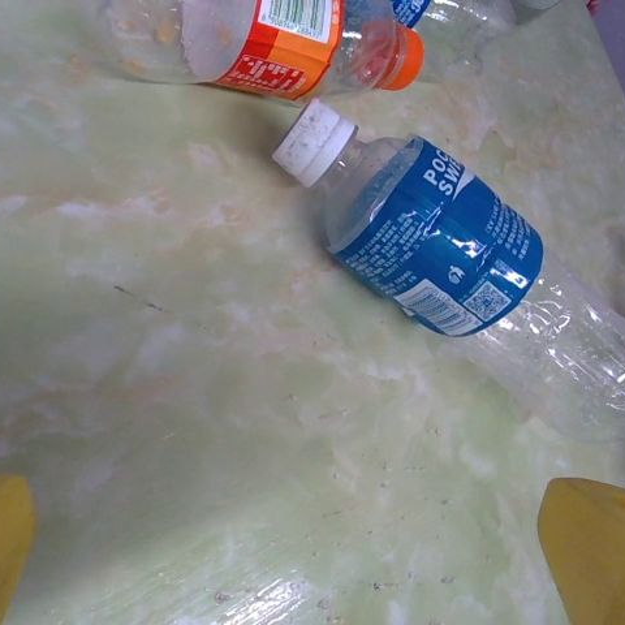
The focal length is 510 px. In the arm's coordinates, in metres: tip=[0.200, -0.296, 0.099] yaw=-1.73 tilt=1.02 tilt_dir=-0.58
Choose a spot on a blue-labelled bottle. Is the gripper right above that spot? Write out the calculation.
Blue-labelled bottle: at (435, 241)
Spot straight below the gripper: (137, 487)
Offset right in the image ~ 0.087 m
Offset up in the image ~ 0.090 m
Image right, in the arm's axes = (cos(yaw), sin(yaw)) = (cos(-1.73), sin(-1.73)) = (-0.159, -0.987)
Image up, in the arm's axes = (-sin(yaw), cos(yaw)) = (0.987, -0.159)
Move = offset right * image right + offset up * image up = 0.087 * (-0.159, -0.987) + 0.090 * (0.987, -0.159) = (0.075, -0.100) m
New position = tip + move = (0.200, -0.296) + (0.075, -0.100) = (0.275, -0.396) m
Distance to move = sqrt(0.075**2 + (-0.100)**2) = 0.125 m
Lined up (within 0.02 m)? 0.125 >= 0.02, so no
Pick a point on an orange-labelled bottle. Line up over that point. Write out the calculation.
Orange-labelled bottle: at (279, 33)
Spot straight below the gripper: (137, 487)
Offset right in the image ~ 0.017 m
Offset up in the image ~ 0.156 m
Image right, in the arm's axes = (cos(yaw), sin(yaw)) = (cos(-1.73), sin(-1.73)) = (-0.159, -0.987)
Image up, in the arm's axes = (-sin(yaw), cos(yaw)) = (0.987, -0.159)
Move = offset right * image right + offset up * image up = 0.017 * (-0.159, -0.987) + 0.156 * (0.987, -0.159) = (0.151, -0.042) m
New position = tip + move = (0.200, -0.296) + (0.151, -0.042) = (0.351, -0.338) m
Distance to move = sqrt(0.151**2 + (-0.042)**2) = 0.157 m
Lined up before the move (within 0.02 m)? 0.157 >= 0.02, so no
